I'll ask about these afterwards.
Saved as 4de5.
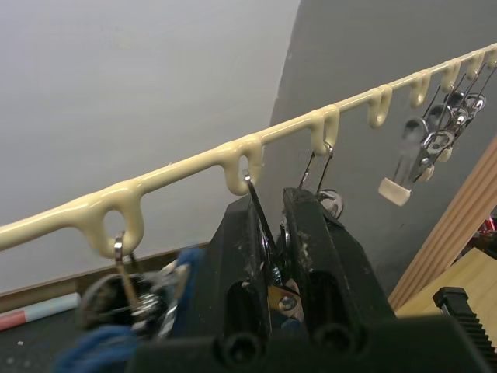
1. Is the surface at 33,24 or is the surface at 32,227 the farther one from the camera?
surface at 33,24
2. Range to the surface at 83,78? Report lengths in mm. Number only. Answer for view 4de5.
694
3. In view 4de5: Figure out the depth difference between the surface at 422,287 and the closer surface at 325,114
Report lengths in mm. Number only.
335
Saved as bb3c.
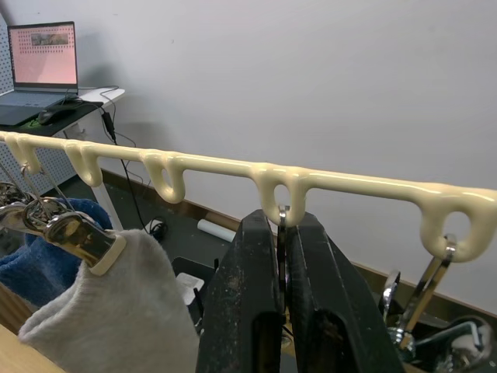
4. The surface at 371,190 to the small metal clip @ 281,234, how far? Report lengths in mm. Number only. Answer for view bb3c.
25
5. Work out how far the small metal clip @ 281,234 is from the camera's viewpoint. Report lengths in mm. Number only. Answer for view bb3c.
81
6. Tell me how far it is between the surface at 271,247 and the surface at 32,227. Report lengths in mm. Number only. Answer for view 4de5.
65
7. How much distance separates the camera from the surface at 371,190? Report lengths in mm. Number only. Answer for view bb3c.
70
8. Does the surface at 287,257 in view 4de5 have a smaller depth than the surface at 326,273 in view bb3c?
No
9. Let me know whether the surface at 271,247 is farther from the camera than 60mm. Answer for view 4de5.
Yes
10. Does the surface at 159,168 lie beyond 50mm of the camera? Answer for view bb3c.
Yes
